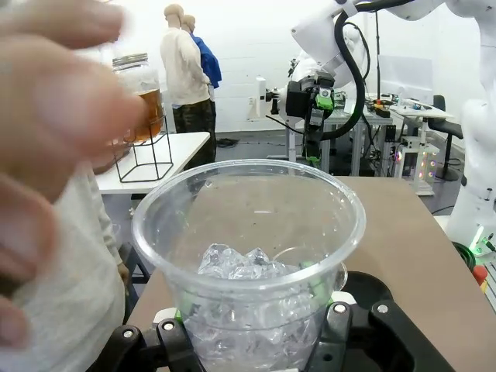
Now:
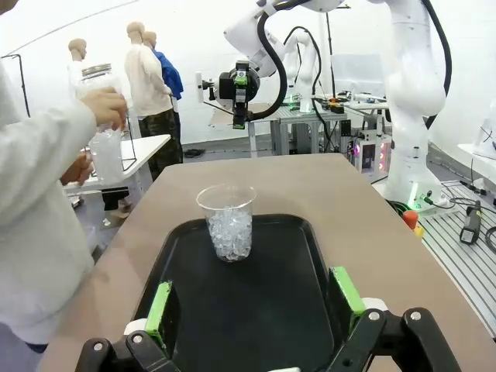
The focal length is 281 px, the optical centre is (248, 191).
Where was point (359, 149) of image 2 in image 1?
[401, 156]
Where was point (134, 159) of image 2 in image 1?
[170, 163]
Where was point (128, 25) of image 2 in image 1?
[166, 8]
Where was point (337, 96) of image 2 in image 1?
[381, 97]
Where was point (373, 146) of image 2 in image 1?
[416, 154]
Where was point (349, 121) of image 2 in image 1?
[394, 126]
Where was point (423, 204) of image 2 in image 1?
[484, 248]
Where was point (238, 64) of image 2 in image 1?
[320, 79]
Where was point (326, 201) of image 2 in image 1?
[399, 251]
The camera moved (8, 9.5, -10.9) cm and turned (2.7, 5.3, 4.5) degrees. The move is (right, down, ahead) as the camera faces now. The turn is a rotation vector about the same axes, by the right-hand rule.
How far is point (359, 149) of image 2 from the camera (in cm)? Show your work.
Same point in image 1: (401, 156)
Lens distortion: too large to triangulate
Depth ~ 240.8 cm
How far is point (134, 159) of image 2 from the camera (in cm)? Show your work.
Same point in image 1: (170, 163)
Lens distortion: too large to triangulate
Depth ~ 99.9 cm
